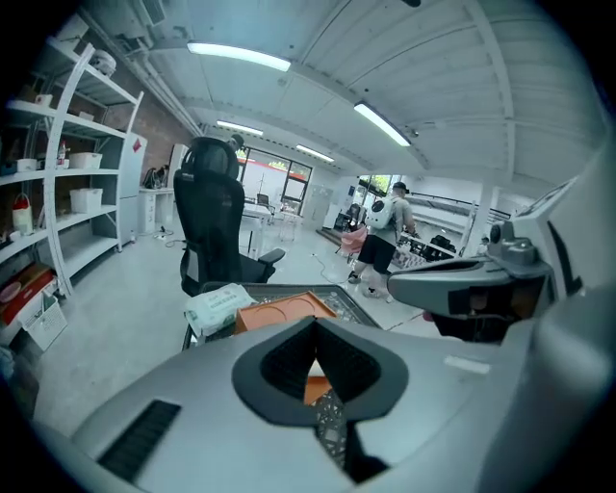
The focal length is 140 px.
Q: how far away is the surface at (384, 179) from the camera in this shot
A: ~5.1 m
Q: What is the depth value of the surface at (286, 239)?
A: ~3.6 m
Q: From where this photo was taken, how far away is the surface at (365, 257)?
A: ~2.0 m
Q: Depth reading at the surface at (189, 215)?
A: ~0.6 m
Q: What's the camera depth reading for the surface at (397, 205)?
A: ~1.6 m
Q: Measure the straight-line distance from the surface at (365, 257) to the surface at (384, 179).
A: ~4.6 m
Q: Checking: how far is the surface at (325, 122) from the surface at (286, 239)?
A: ~2.9 m
